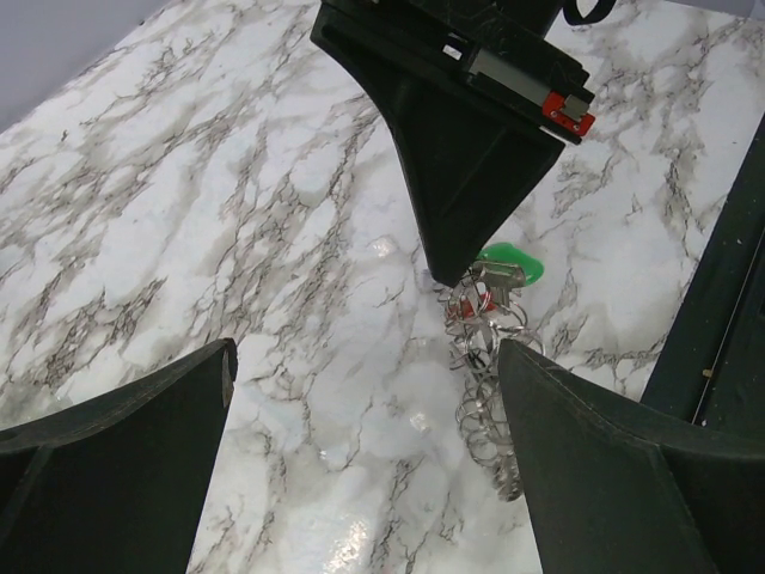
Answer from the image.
Input: The spiral metal coil: how far in front of the fingers, along the direction the hand points?
Output: about 59 millimeters
Input: Left/right offset of the spiral metal coil with respect to the end effector?
Output: right 73 millimeters
